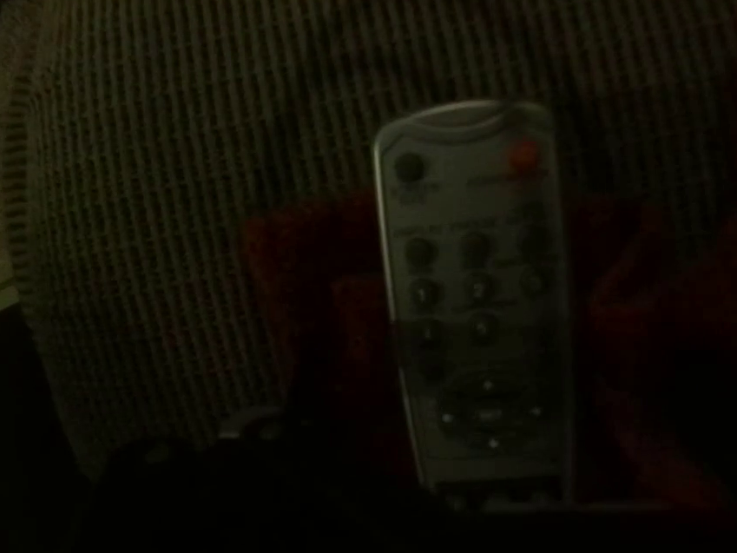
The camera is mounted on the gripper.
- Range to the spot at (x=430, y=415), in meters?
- About 0.15m.
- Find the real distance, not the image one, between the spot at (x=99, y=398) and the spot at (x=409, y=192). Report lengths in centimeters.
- About 14cm.
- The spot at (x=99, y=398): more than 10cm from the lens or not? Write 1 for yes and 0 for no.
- 1
